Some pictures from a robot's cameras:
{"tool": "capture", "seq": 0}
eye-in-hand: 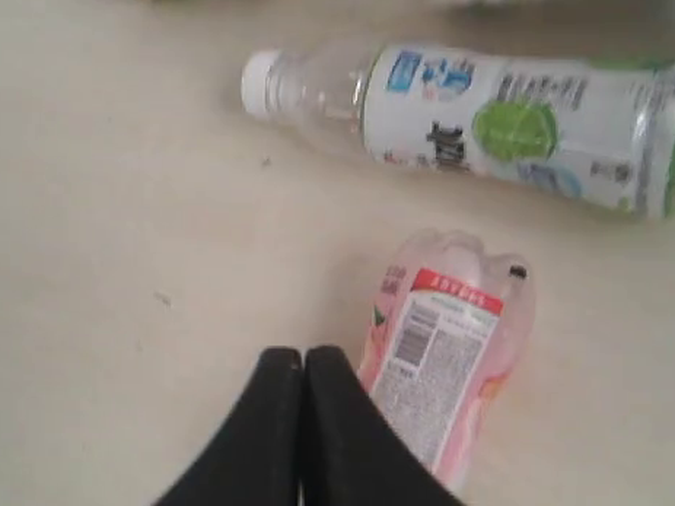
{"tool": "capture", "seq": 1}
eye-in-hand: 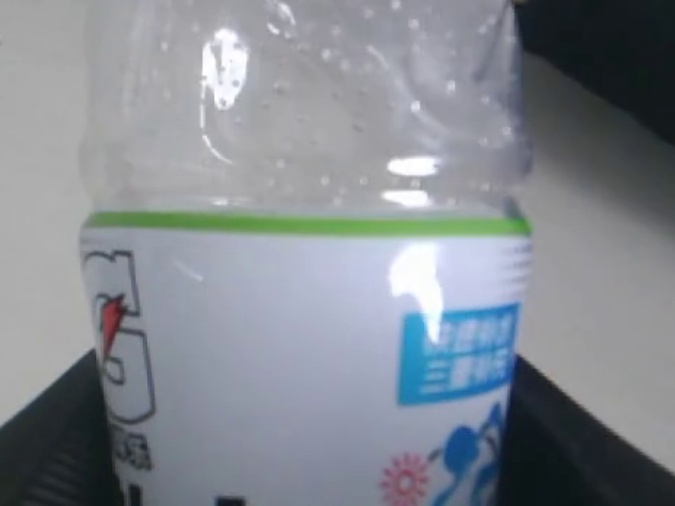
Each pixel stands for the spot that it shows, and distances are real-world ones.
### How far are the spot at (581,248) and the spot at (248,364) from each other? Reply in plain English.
My estimate is 13.0 inches.

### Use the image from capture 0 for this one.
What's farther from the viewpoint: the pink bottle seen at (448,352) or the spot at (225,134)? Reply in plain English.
The spot at (225,134) lies farther out.

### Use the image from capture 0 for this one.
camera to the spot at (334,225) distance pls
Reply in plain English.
Somewhere near 15.6 inches.

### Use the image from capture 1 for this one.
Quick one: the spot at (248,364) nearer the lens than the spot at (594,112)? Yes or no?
Yes

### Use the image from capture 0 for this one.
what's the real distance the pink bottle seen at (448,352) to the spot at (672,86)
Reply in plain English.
Roughly 5.3 inches in a straight line.

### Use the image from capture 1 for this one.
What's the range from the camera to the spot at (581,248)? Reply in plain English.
It's roughly 14.7 inches from the lens.

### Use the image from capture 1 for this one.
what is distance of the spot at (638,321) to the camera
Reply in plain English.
14.8 inches from the camera.

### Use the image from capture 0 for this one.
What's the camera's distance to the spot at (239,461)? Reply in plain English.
The spot at (239,461) sits about 3.3 inches away.

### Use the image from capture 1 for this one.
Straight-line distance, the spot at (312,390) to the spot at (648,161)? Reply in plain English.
Looks like 14.0 inches.

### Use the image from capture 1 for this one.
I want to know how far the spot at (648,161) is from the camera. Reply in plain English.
Close to 15.0 inches.

